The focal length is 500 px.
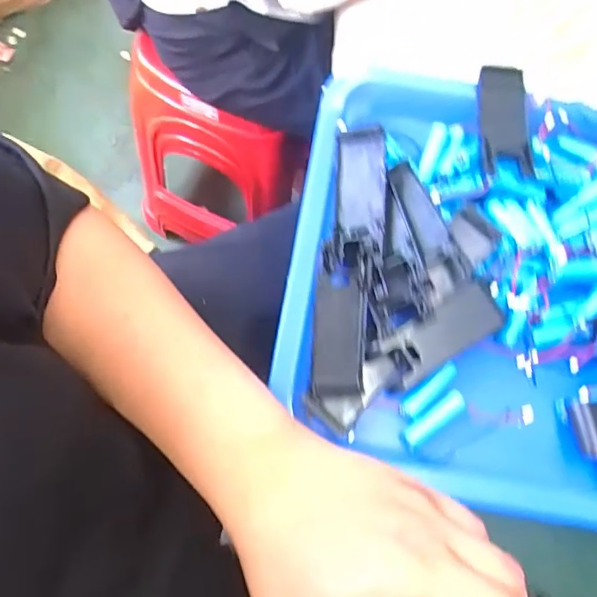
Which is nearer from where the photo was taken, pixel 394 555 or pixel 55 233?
pixel 394 555

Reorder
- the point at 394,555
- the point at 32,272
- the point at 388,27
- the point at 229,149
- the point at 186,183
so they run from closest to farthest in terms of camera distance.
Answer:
the point at 394,555 → the point at 32,272 → the point at 388,27 → the point at 229,149 → the point at 186,183

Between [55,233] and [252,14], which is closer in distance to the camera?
[55,233]

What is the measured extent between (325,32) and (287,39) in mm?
47

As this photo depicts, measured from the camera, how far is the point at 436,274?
359 millimetres

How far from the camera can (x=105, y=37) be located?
134.6cm

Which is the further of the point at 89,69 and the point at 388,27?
the point at 89,69

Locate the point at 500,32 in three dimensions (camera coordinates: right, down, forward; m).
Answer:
(0.252, -0.332, 0.622)

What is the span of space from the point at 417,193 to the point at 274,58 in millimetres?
347

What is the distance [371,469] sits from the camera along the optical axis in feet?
0.857

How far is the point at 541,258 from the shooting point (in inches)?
14.87

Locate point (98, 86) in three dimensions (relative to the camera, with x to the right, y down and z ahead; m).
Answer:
(-0.547, -0.580, 1.363)

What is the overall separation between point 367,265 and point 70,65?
1.345m

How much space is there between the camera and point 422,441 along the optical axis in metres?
0.336

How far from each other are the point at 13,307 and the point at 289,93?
47.6 cm

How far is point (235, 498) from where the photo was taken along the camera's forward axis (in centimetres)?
24.6

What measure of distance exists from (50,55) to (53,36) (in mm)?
60

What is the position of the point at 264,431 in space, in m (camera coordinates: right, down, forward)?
(-0.018, 0.071, 0.269)

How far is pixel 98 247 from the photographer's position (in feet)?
1.121

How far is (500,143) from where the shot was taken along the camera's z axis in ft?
1.335

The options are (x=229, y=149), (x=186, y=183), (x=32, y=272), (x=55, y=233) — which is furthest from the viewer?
(x=186, y=183)

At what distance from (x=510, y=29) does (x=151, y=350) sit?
0.606 metres

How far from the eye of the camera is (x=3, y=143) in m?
0.334
